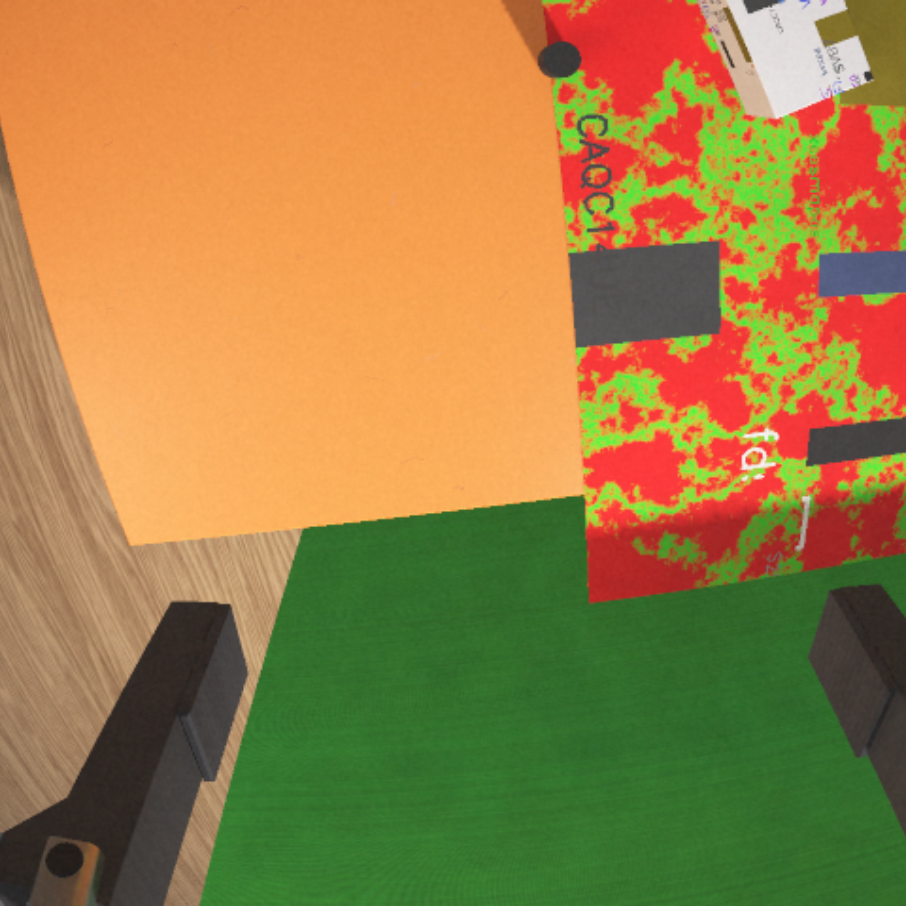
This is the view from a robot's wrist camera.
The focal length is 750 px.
the cap ahead of fingertips along the gripper's axis: 9.9 inches
claw alignment to the cap: Right 1.2 inches, up 3.7 inches
TCP to point (238, 410) along tool axis: 10.8 inches
gripper-frame up/down to point (233, 67): Up 3.8 inches
